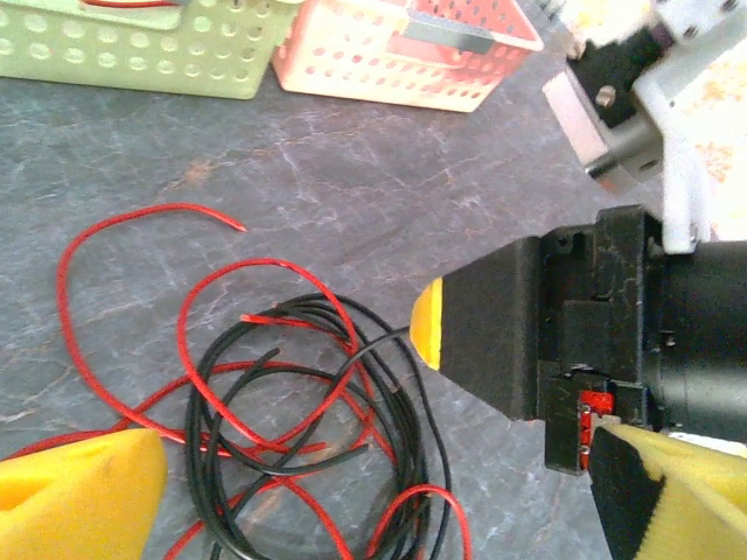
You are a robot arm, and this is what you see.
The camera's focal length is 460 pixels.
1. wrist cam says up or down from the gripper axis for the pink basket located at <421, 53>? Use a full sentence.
In my own camera frame, to point at the pink basket located at <421, 53> I have to go up.
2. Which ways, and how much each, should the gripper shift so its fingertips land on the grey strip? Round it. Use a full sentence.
The move that takes the tool tip to the grey strip, in its own frame, is 3 centimetres right, 9 centimetres up and 27 centimetres forward.
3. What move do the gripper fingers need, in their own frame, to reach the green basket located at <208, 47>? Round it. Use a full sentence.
My fingers reach the green basket located at <208, 47> once I move 9 centimetres left, 8 centimetres up and 21 centimetres forward.
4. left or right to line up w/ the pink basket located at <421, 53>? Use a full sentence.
To reach the pink basket located at <421, 53>, the hand has to go right.
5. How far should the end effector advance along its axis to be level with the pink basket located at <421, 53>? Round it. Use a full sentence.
The pink basket located at <421, 53> lies ahead of the gripper tips, along the gripper axis, by 29 centimetres.
